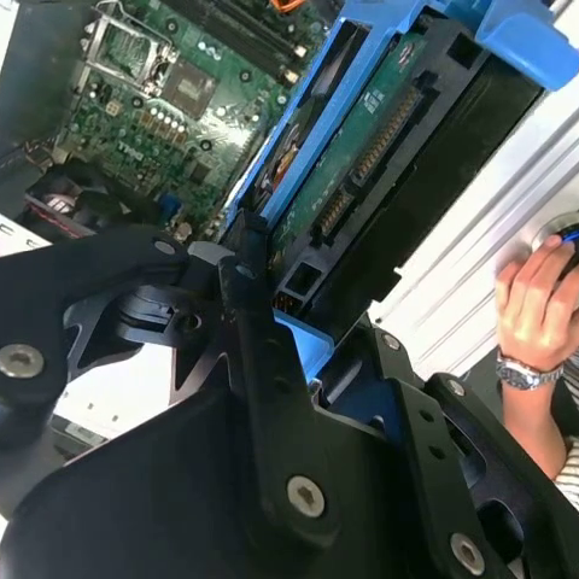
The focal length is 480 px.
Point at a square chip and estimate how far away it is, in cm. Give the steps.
Pixel: (189, 87)
Endpoints: (169, 76), (209, 101)
Size in pixels = sqrt((209 - 169)^2 + (101 - 76)^2) = 47 px
Actual size: about 4.2 cm
Distance from the camera = focal length * actual size / size in pixels = 480 * 4.2 / 47 = 42.9 cm
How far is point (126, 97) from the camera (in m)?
0.448
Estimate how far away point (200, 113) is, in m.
0.449
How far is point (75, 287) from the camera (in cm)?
8.8
